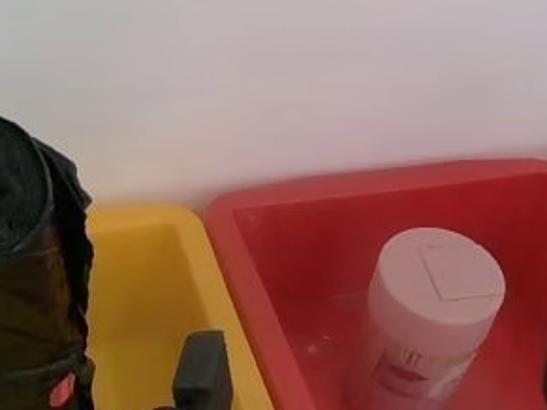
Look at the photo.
Q1. Any idea how far pixel (149,113) is from pixel (100,348) in cm?
A1. Approximately 11.3 centimetres.

Q2. Any idea how far pixel (369,155) is from pixel (487,236) in cm?
A2. Approximately 9.2 centimetres.

Q3. Any idea how far pixel (200,12) is from pixel (202,198) in cm?
A3. Approximately 7.9 centimetres.

Q4. Depth of pixel (149,113) from the viewer in cm?
A4. Approximately 27.3 centimetres.

